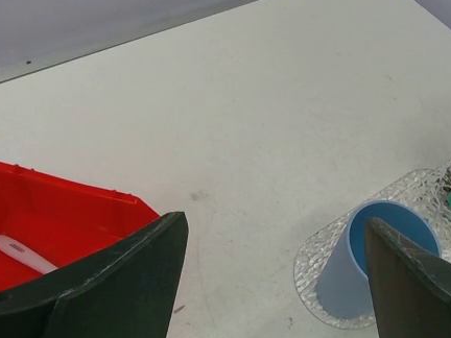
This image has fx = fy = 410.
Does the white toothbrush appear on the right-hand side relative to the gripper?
No.
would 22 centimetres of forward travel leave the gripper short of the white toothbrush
No.
